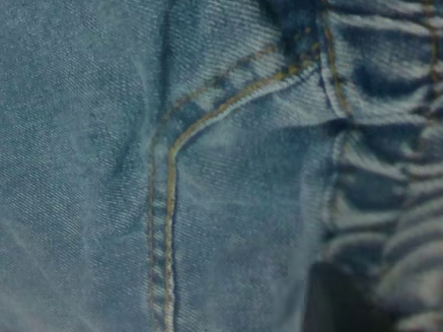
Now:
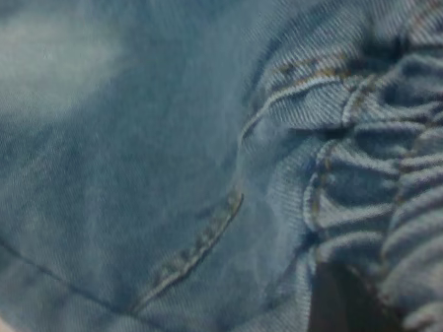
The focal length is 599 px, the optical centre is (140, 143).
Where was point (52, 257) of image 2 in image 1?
out of view
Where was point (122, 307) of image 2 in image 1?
out of view
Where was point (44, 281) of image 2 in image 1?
out of view
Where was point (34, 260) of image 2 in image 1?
out of view
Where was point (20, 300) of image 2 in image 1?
out of view
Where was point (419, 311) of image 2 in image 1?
on the gripper
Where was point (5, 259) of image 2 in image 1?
out of view
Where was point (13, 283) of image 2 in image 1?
out of view
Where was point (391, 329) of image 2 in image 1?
on the gripper
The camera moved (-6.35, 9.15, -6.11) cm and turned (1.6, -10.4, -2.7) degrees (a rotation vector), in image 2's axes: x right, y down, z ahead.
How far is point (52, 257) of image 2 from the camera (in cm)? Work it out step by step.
Match in image 1: out of view, so can't triangulate
Depth ~ 22.7 cm
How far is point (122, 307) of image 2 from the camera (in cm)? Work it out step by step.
Match in image 1: out of view, so can't triangulate
Depth ~ 20.3 cm
